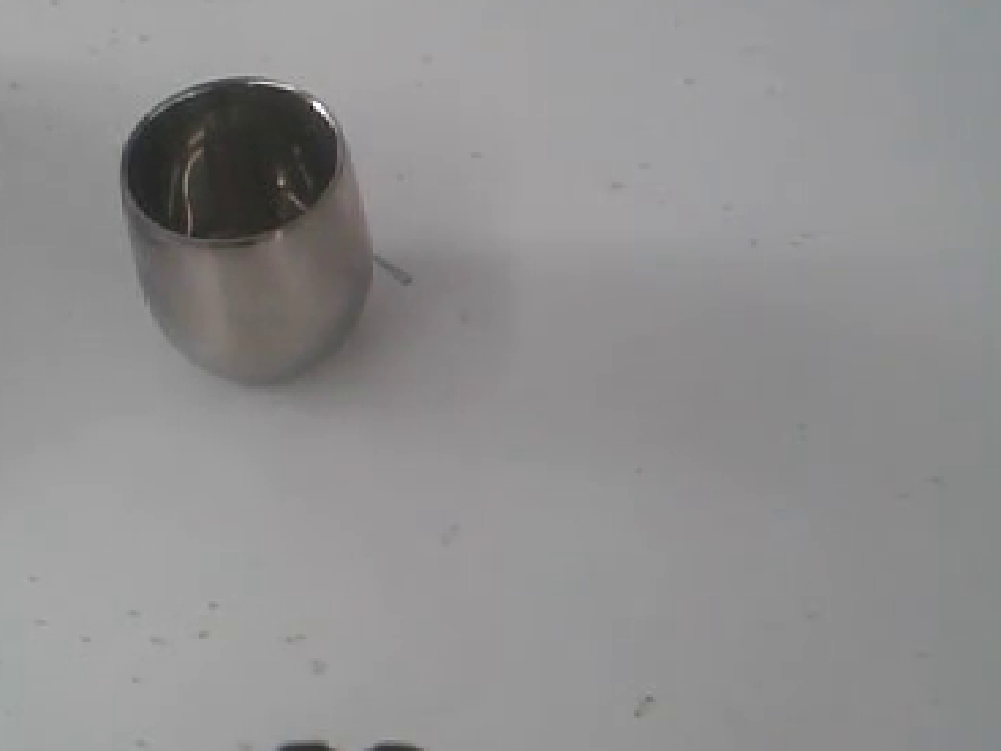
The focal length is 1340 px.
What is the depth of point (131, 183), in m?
0.402
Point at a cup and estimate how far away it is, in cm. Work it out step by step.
Pixel: (240, 191)
Opposite edges: (210, 82), (285, 380)
Apparent size = √((285 - 210)² + (380 - 82)²) = 307 px
Real size ≈ 9.5 cm
Depth = focal length × real size / apparent size = 1340 × 9.5 / 307 = 41.5 cm
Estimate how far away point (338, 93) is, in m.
0.524
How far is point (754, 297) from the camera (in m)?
0.453
